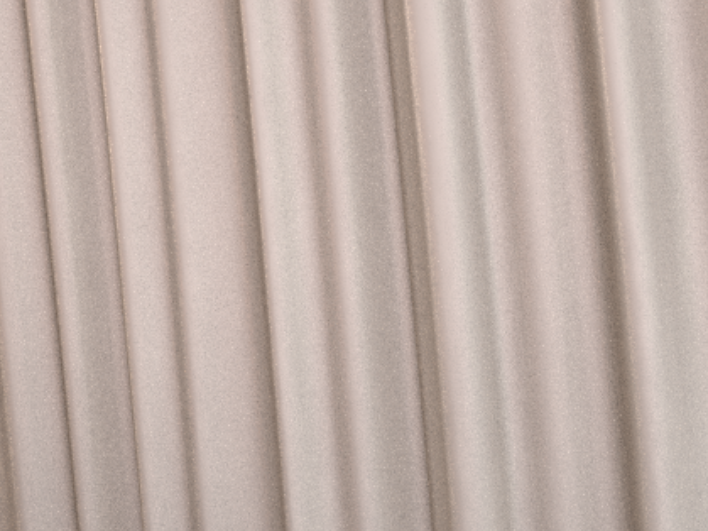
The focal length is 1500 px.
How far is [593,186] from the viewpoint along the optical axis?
33.4 inches

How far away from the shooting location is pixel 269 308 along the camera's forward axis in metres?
0.93

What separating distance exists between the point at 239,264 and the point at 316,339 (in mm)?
71

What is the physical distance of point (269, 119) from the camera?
92cm

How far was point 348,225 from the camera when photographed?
91 cm

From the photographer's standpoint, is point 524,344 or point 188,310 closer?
point 524,344

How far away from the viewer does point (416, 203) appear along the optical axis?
2.90ft

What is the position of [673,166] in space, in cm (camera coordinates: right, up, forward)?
(17, 5, 81)

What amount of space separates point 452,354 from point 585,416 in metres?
0.08

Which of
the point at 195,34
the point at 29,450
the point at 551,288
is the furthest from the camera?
the point at 29,450

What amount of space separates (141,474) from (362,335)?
187mm

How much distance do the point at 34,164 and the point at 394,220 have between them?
0.28m

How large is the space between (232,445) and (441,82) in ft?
0.92

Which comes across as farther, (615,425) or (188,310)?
(188,310)

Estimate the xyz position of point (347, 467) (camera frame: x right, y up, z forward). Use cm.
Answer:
(-1, -12, 94)

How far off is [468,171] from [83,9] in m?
0.31

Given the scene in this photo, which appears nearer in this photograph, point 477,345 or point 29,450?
point 477,345

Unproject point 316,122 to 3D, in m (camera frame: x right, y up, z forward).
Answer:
(-0.02, 0.09, 0.91)

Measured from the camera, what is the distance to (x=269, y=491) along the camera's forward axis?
97 cm

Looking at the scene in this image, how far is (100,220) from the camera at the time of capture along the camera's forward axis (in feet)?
3.37

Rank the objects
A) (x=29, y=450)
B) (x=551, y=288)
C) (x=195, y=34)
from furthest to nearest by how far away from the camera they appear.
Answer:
(x=29, y=450)
(x=195, y=34)
(x=551, y=288)

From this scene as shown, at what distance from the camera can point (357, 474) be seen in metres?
0.93

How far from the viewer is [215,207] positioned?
0.96 m
